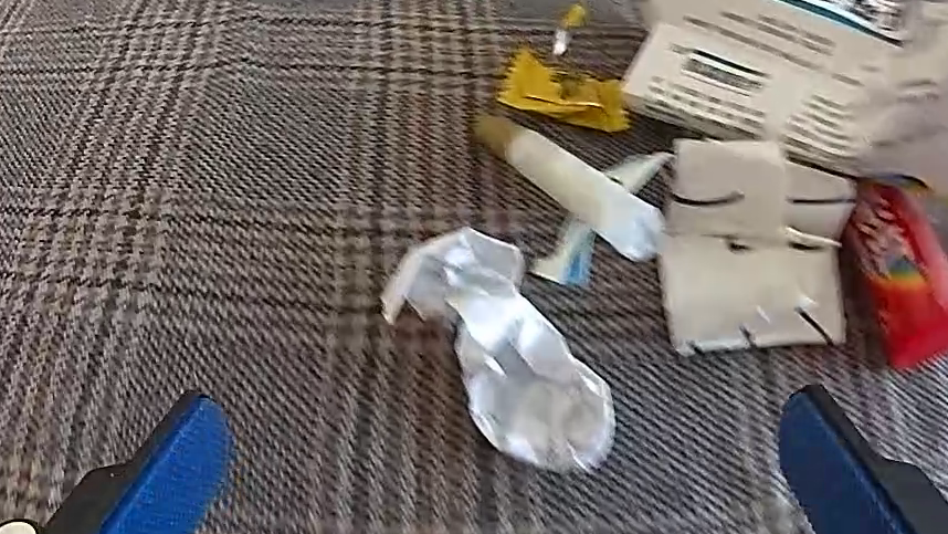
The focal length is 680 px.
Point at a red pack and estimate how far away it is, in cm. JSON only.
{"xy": [910, 272], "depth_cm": 19.0}
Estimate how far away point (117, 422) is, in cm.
16.8
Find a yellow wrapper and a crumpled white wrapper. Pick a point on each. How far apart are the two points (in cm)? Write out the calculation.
Yellow wrapper: at (562, 90), depth: about 24.7 cm
Crumpled white wrapper: at (518, 366), depth: about 17.8 cm
Difference in the image plane: about 8.7 cm
Depth difference = 24.7 - 17.8 = 6.9 cm
Distance = sqrt(difference in the image plane^2 + depth difference^2) = sqrt(8.7^2 + 6.9^2) = 11.1 cm
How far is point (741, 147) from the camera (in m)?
0.19
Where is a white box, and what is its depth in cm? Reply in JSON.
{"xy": [817, 79], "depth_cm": 20.4}
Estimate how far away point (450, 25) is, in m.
0.28
